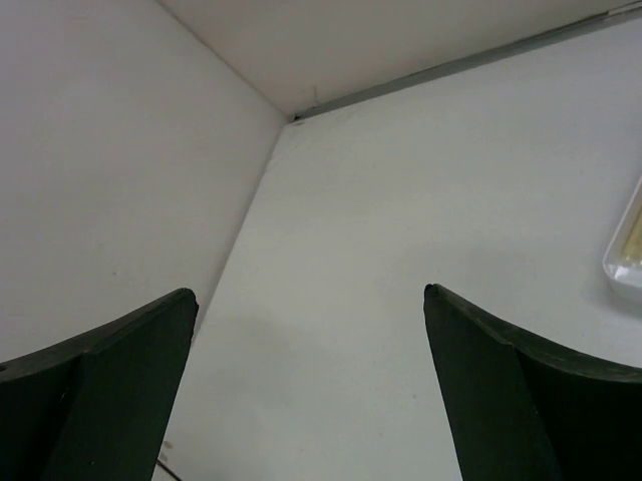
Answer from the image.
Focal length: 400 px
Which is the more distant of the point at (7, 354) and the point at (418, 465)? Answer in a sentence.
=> The point at (7, 354) sits farther back.
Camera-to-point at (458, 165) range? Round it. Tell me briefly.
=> Maybe 53 cm.
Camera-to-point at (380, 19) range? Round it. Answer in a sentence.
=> The camera is 60 cm from the point at (380, 19).
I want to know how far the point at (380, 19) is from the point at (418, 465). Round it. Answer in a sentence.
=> That's roughly 60 cm.
